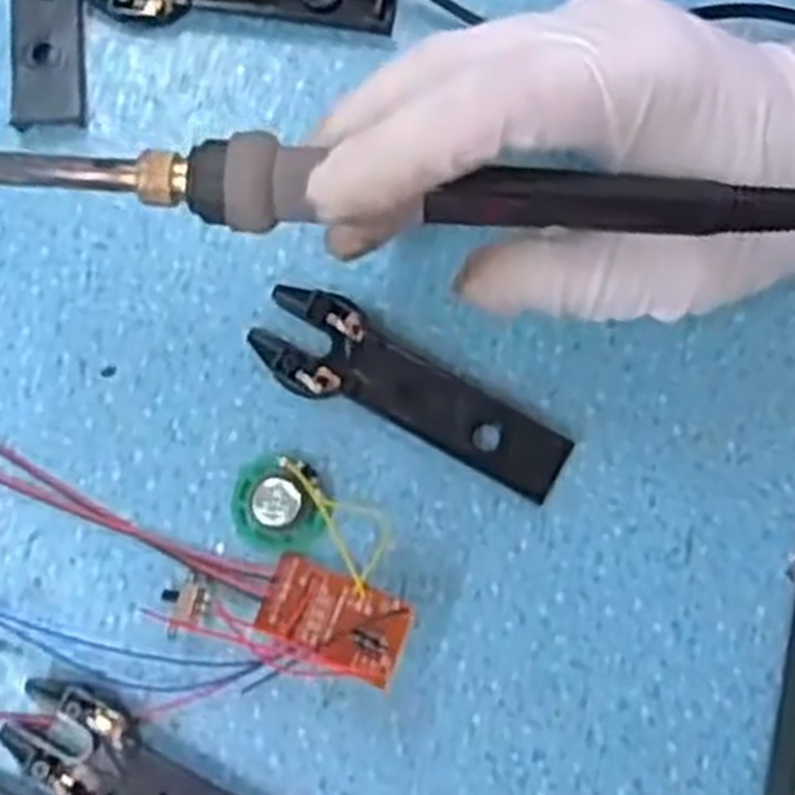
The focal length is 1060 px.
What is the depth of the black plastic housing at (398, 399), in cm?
29.5
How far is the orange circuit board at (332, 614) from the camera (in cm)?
27.6
